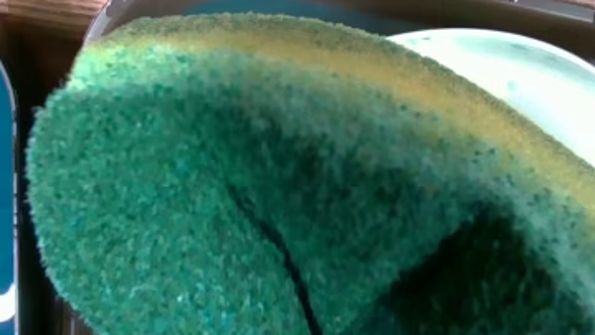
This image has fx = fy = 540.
point x=389, y=245 z-depth: 0.06 m
the folded green sponge at pixel x=313, y=233 camera depth: 0.06 m
camera-to-point x=447, y=169 distance: 0.06 m
